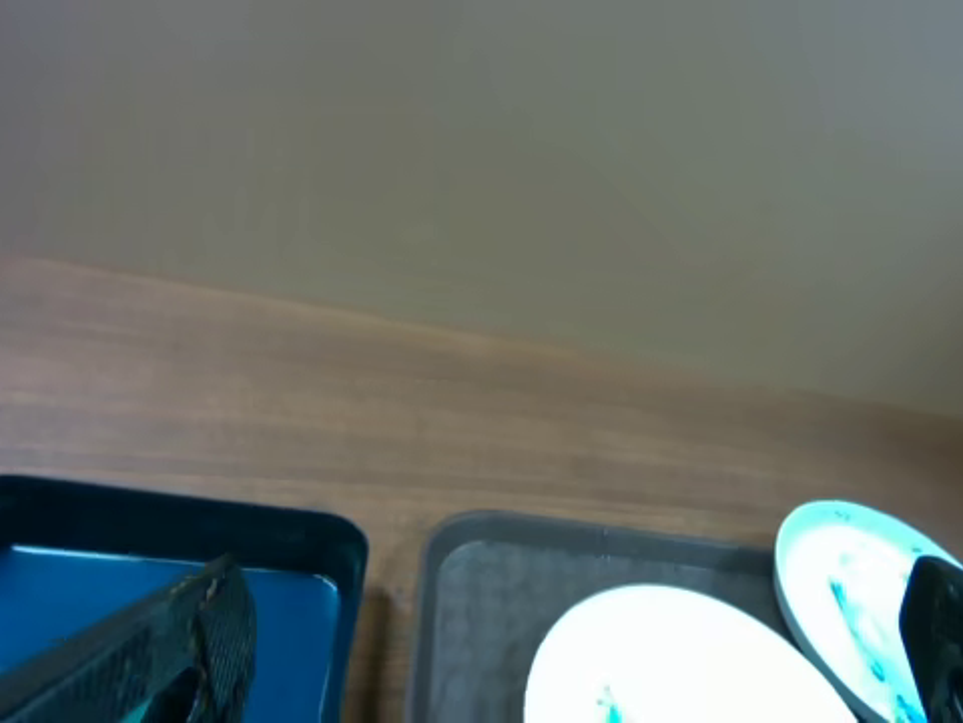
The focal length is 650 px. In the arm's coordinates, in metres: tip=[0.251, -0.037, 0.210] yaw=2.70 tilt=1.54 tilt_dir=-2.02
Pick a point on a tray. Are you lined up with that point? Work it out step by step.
Tray: pixel (480, 585)
Going straight down, the gripper lands: below the picture
Error right in the picture ≈ 0.010 m
Error up in the picture ≈ 0.204 m
Picture right, in the arm's axes = (cos(yaw), sin(yaw)) = (cos(2.70), sin(2.70)) = (-0.904, 0.427)
Picture up, in the arm's axes = (-sin(yaw), cos(yaw)) = (-0.427, -0.904)
Move = error right * picture right + error up * picture up = 0.010 * (-0.904, 0.427) + 0.204 * (-0.427, -0.904) = (-0.096, -0.180) m
New position = tip + move = (0.251, -0.037) + (-0.096, -0.180) = (0.155, -0.217) m
Length of the move = sqrt((-0.096)^2 + (-0.180)^2) = 0.204 m
Lined up (within 0.02 m)? 0.204 >= 0.02, so no
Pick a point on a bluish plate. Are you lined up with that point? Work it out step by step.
Bluish plate: pixel (849, 585)
Going straight down, the gripper lands: below the picture
Error right in the picture ≈ 0.262 m
Error up in the picture ≈ 0.261 m
Picture right, in the arm's axes = (cos(yaw), sin(yaw)) = (cos(2.70), sin(2.70)) = (-0.904, 0.427)
Picture up, in the arm's axes = (-sin(yaw), cos(yaw)) = (-0.427, -0.904)
Move = error right * picture right + error up * picture up = 0.262 * (-0.904, 0.427) + 0.261 * (-0.427, -0.904) = (-0.348, -0.124) m
New position = tip + move = (0.251, -0.037) + (-0.348, -0.124) = (-0.097, -0.161) m
Length of the move = sqrt((-0.348)^2 + (-0.124)^2) = 0.369 m
Lined up (within 0.02 m)? 0.369 >= 0.02, so no
